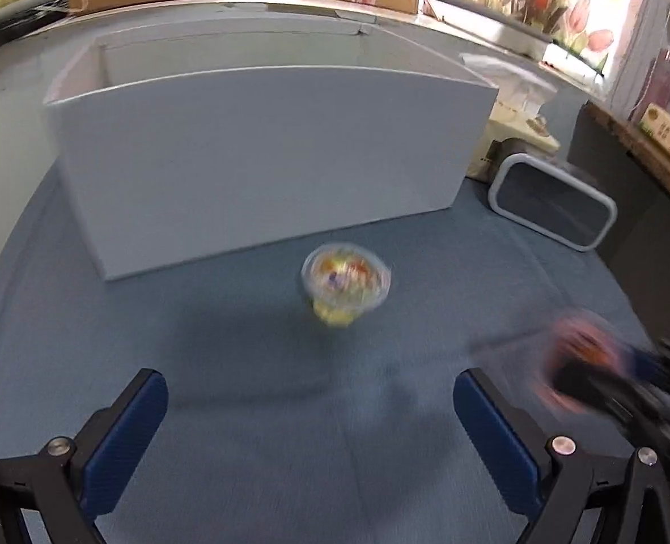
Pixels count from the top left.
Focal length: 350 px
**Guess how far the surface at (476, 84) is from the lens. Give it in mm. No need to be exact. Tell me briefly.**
Maybe 202 millimetres.

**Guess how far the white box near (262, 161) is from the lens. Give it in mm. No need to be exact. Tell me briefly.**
Maybe 180 millimetres.

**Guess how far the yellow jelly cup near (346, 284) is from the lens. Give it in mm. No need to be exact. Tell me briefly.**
Maybe 184 millimetres.

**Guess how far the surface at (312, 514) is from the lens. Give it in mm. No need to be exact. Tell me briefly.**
Maybe 129 millimetres.

